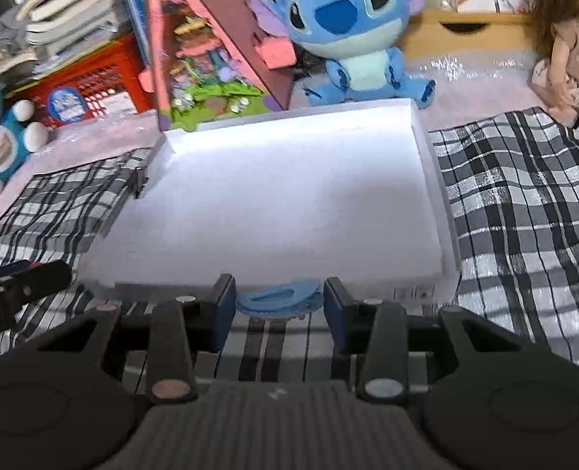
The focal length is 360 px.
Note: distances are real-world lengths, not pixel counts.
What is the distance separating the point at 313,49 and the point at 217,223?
0.764ft

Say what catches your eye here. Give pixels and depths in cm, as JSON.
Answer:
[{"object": "white tray", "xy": [443, 203], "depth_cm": 25.8}, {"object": "blue disc", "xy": [281, 301], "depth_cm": 15.0}]

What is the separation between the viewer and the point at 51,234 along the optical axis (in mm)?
380

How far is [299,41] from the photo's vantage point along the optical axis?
39.2 cm

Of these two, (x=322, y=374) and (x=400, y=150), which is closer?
(x=322, y=374)

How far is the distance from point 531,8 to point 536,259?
390mm

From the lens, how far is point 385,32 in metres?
0.347

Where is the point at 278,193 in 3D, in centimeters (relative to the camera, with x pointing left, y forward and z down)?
(1.0, 34.3, -3.9)

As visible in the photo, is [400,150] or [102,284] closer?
[102,284]

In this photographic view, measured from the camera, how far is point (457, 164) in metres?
0.316

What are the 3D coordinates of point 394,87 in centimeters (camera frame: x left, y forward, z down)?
(-12.5, 39.4, -17.1)

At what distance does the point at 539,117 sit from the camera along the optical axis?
0.322 metres

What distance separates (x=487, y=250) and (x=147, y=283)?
0.840 feet

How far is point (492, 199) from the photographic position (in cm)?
26.8

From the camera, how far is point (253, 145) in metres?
0.402

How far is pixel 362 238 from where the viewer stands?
28.8cm

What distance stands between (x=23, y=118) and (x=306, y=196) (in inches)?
22.78
